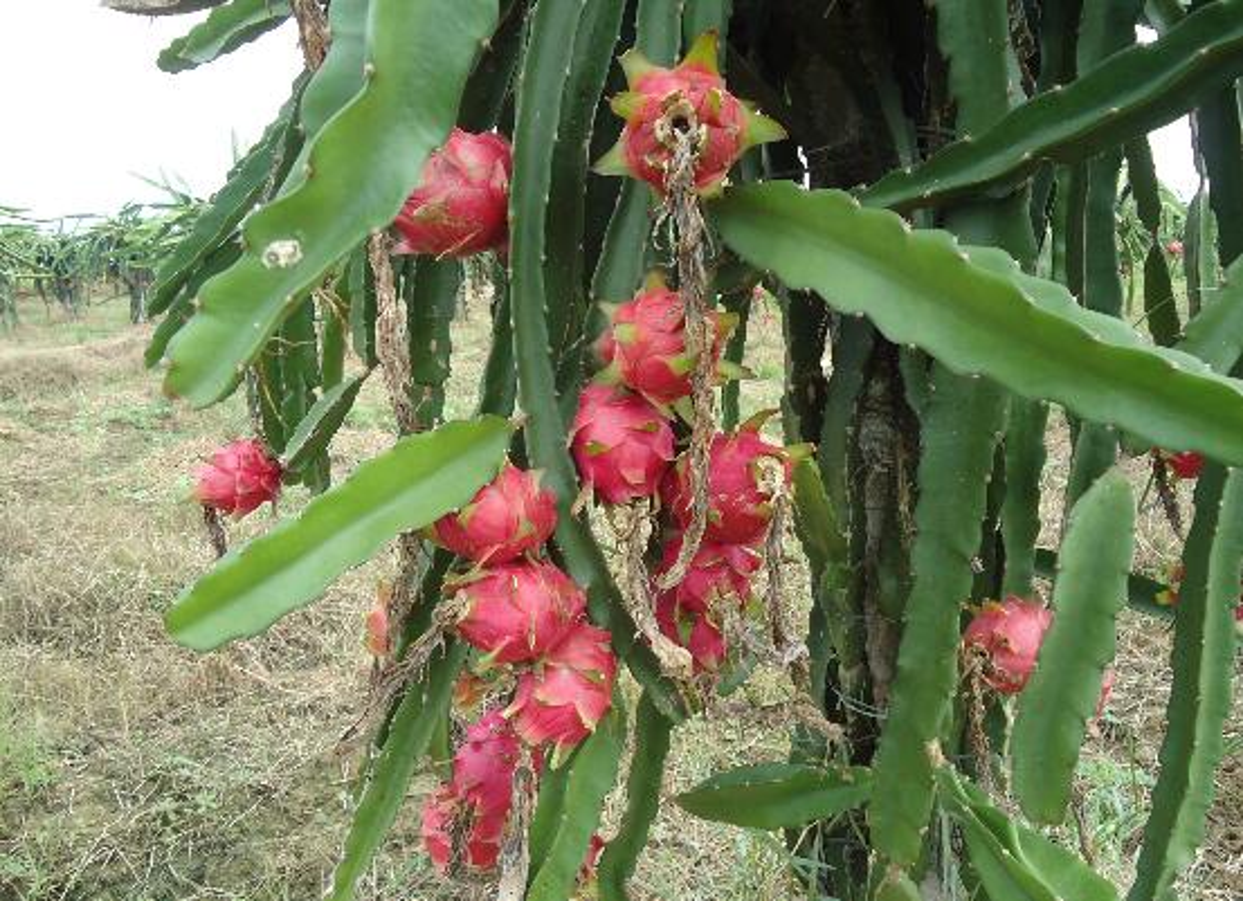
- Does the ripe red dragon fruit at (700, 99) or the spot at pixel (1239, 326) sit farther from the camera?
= spot at pixel (1239, 326)
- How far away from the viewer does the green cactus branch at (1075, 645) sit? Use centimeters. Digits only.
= 131.4
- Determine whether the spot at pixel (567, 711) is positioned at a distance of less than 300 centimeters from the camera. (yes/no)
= yes
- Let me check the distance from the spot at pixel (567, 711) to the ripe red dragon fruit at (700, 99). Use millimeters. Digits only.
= 401
